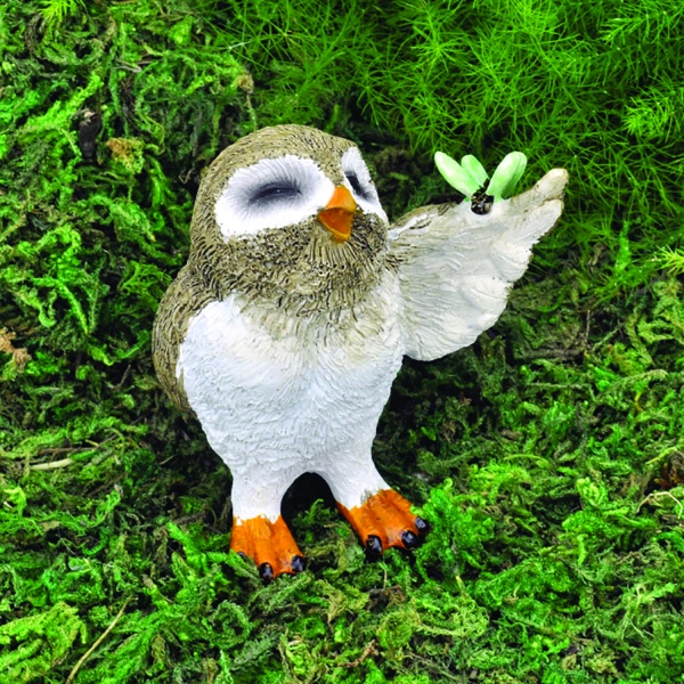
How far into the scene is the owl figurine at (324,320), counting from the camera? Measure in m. 0.188
